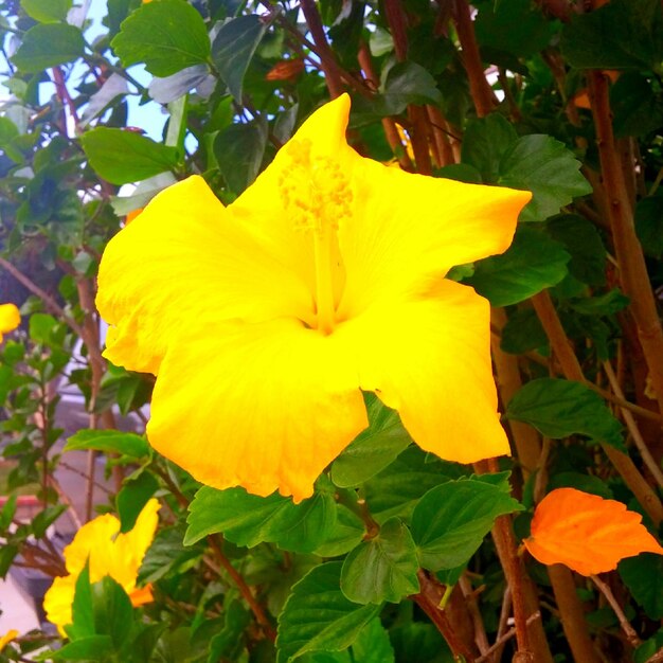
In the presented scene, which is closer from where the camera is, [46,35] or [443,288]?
[443,288]

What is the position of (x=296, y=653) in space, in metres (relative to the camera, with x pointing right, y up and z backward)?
(-0.02, -0.16, -0.32)

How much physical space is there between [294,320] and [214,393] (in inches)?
3.5

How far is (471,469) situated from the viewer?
0.46 metres

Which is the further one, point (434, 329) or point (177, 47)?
point (177, 47)

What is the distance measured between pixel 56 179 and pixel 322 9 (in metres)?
0.39

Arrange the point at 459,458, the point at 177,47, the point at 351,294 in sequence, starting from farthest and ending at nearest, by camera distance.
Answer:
the point at 177,47, the point at 351,294, the point at 459,458

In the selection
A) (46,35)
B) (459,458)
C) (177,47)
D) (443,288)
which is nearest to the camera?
(459,458)

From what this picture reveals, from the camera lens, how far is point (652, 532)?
523 mm

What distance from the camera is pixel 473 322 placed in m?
0.28

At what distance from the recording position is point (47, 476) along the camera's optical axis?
1.14 m

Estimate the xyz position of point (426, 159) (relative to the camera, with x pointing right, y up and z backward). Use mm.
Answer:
(77, 140, -525)

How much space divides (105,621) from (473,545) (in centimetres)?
39

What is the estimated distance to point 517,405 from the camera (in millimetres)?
455

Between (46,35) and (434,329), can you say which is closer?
(434,329)

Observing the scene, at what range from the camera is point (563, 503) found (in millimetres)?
362

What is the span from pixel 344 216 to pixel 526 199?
0.11 m

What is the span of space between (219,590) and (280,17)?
63 cm

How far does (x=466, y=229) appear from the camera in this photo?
0.96ft

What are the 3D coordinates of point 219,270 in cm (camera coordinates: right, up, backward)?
(-6, 3, -33)

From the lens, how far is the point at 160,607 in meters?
0.78

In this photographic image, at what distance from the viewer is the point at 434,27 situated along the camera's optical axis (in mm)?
507

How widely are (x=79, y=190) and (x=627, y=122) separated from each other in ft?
2.60
